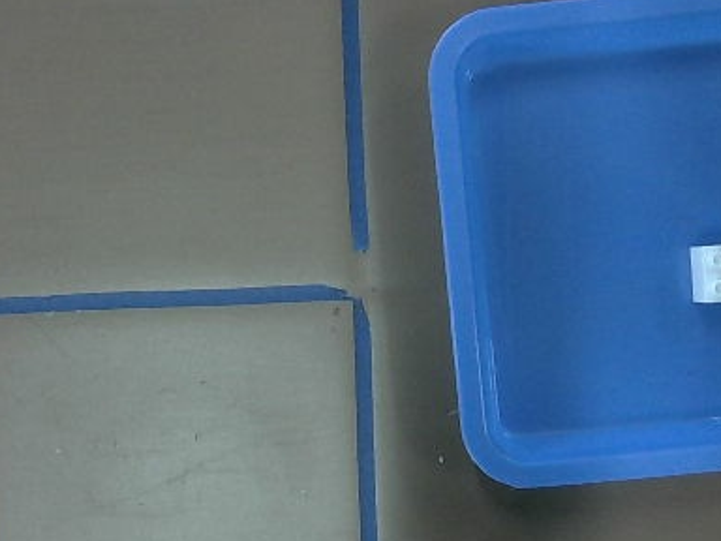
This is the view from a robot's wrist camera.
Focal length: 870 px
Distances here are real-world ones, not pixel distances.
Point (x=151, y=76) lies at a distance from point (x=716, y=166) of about thirty-three centimetres.
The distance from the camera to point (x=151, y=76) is fifty-one centimetres.
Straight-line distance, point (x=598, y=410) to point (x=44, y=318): thirty-three centimetres.
